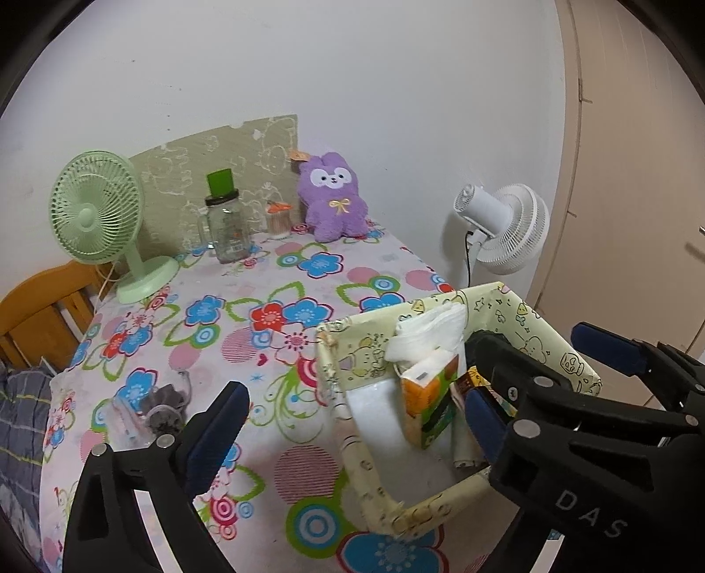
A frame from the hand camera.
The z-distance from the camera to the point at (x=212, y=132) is 45.5 centimetres.
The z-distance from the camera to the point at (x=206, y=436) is 7.4 centimetres.
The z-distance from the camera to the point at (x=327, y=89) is 48.6 centimetres.
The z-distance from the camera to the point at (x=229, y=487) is 18.8 centimetres.
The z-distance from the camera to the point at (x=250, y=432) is 23.7 centimetres.
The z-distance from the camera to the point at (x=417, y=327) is 21.4 centimetres.
